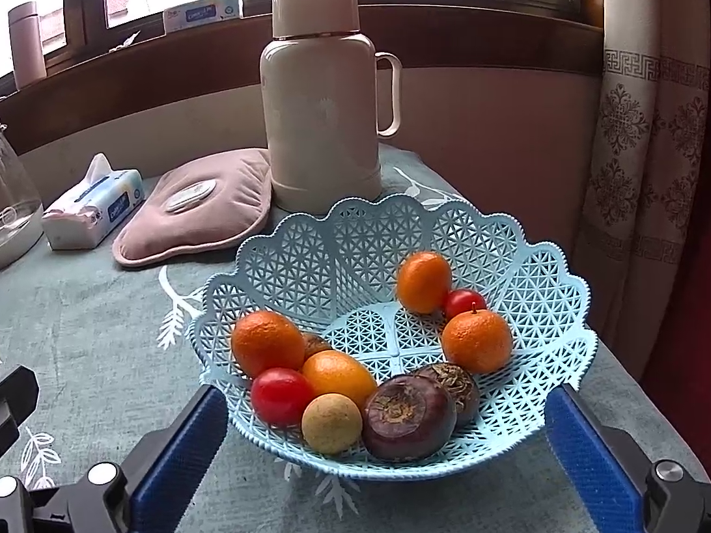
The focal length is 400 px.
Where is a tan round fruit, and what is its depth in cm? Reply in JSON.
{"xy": [330, 424], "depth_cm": 15.5}
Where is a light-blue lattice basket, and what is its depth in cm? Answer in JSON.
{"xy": [387, 222], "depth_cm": 29.2}
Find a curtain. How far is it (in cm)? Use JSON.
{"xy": [648, 144], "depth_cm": 64.2}
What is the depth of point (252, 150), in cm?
45.5
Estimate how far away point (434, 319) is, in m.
0.262
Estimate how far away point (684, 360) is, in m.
0.775
